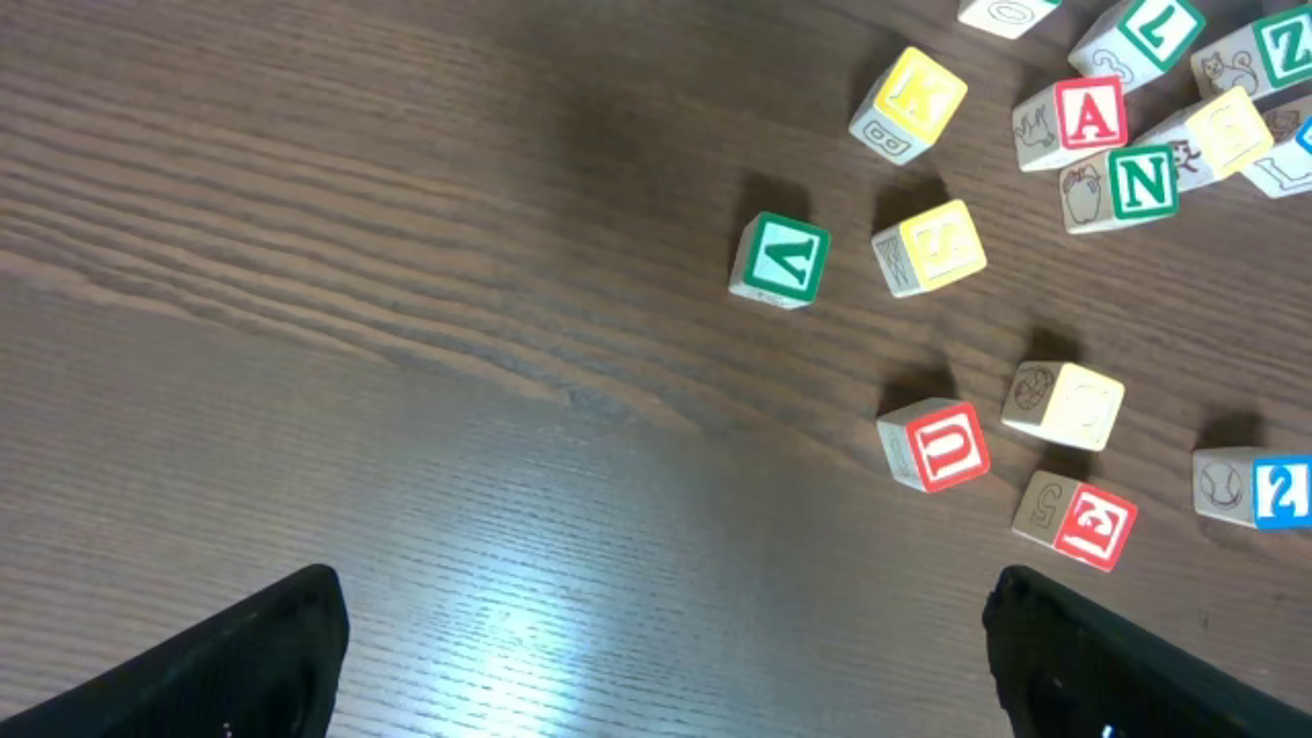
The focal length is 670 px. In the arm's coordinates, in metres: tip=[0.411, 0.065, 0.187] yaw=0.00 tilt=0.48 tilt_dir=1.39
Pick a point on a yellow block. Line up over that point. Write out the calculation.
Yellow block: pixel (923, 93)
Spot straight below the gripper: (615, 456)
Offset right in the image ≈ 0.120 m
Offset up in the image ≈ 0.150 m
Image right, in the arm's axes = (cos(yaw), sin(yaw)) = (cos(0.00), sin(0.00)) = (1.000, 0.000)
Image up, in the arm's axes = (-sin(yaw), cos(yaw)) = (0.000, 1.000)
Move = offset right × image right + offset up × image up = 0.120 × (1.000, 0.000) + 0.150 × (0.000, 1.000) = (0.120, 0.150) m
Goal = tip + move = (0.411, 0.065) + (0.120, 0.150) = (0.531, 0.215) m
Length of the move = √(0.120² + 0.150²) = 0.192 m
Already lined up (within 0.02 m)? 0.192 ≥ 0.02, so no
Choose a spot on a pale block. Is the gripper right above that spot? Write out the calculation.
Pale block: pixel (1062, 400)
Spot straight below the gripper: (615, 456)
Offset right in the image ≈ 0.183 m
Offset up in the image ≈ 0.027 m
Image right, in the arm's axes = (cos(yaw), sin(yaw)) = (cos(0.00), sin(0.00)) = (1.000, 0.000)
Image up, in the arm's axes = (-sin(yaw), cos(yaw)) = (0.000, 1.000)
Move = offset right × image right + offset up × image up = 0.183 × (1.000, 0.000) + 0.027 × (0.000, 1.000) = (0.183, 0.027) m
Goal = tip + move = (0.411, 0.065) + (0.183, 0.027) = (0.594, 0.092) m
Length of the move = √(0.183² + 0.027²) = 0.185 m
Lined up (within 0.02 m)? 0.185 ≥ 0.02, so no
